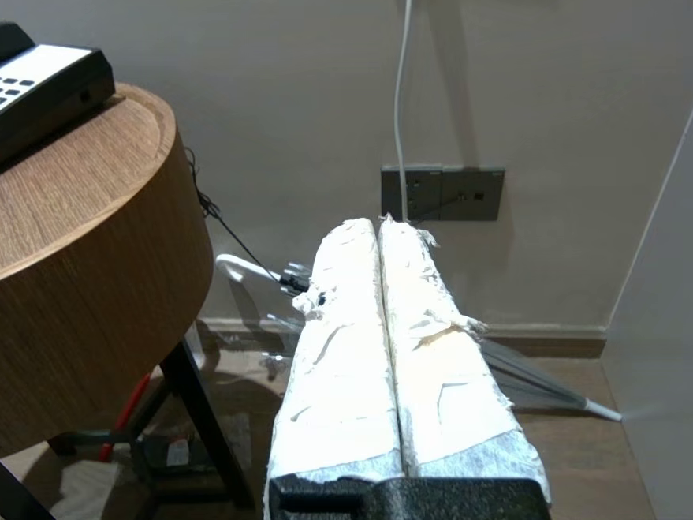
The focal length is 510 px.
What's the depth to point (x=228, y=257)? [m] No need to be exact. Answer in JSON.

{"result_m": 0.86}

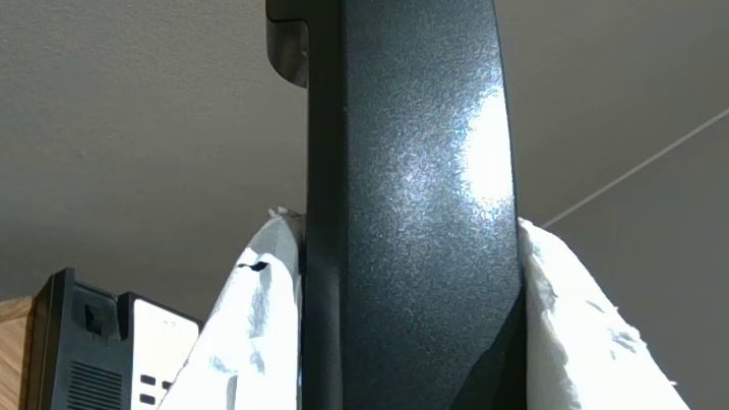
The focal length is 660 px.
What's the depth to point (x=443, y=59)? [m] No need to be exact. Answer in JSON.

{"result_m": 0.12}

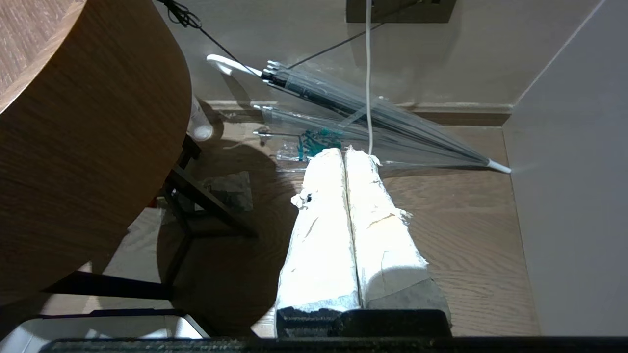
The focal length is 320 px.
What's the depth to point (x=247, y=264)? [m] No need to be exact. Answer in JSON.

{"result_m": 0.71}

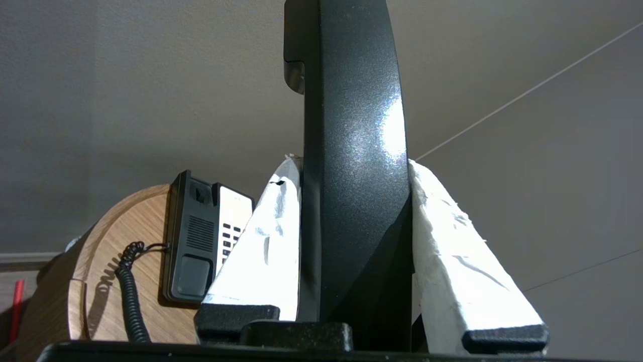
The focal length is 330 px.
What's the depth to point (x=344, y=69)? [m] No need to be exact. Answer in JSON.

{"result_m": 0.11}

